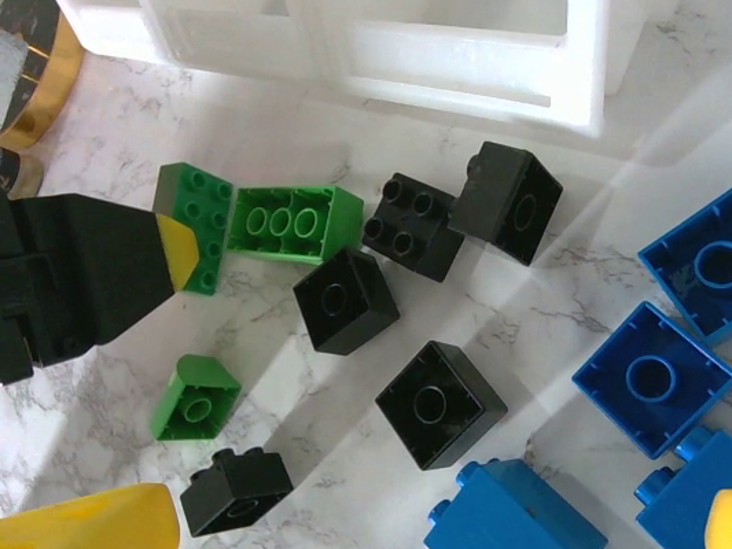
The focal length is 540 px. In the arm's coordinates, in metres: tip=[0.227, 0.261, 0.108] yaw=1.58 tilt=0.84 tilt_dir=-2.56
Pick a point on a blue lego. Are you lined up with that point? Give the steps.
Blue lego: pixel (511, 542)
Where the gripper would land if it went straight down: (598, 482)
Offset right in the image: about -0.016 m
Offset up in the image: about -0.015 m
Image right, in the arm's axes = (cos(yaw), sin(yaw)) = (cos(1.58), sin(1.58)) = (-0.009, 1.000)
Image up, in the arm's axes = (-sin(yaw), cos(yaw)) = (-1.000, -0.009)
Move = offset right * image right + offset up * image up = -0.016 * (-0.009, 1.000) + (-0.015) * (-1.000, -0.009) = (0.015, -0.016) m
Goal = tip + move = (0.227, 0.261) + (0.015, -0.016) = (0.242, 0.245) m
Length of the move = sqrt(0.015^2 + (-0.016)^2) = 0.022 m
Lined up (within 0.02 m)? 0.022 >= 0.02, so no
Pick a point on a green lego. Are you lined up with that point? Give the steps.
Green lego: pixel (304, 224)
Where the gripper would land if it went straight down: (598, 482)
Offset right in the image: about -0.115 m
Offset up in the image: about 0.104 m
Image right, in the arm's axes = (cos(yaw), sin(yaw)) = (cos(1.58), sin(1.58)) = (-0.009, 1.000)
Image up, in the arm's axes = (-sin(yaw), cos(yaw)) = (-1.000, -0.009)
Move = offset right * image right + offset up * image up = -0.115 * (-0.009, 1.000) + 0.104 * (-1.000, -0.009) = (-0.103, -0.116) m
Goal = tip + move = (0.227, 0.261) + (-0.103, -0.116) = (0.124, 0.145) m
Length of the move = sqrt((-0.103)^2 + (-0.116)^2) = 0.155 m
Lined up (within 0.02 m)? 0.155 >= 0.02, so no
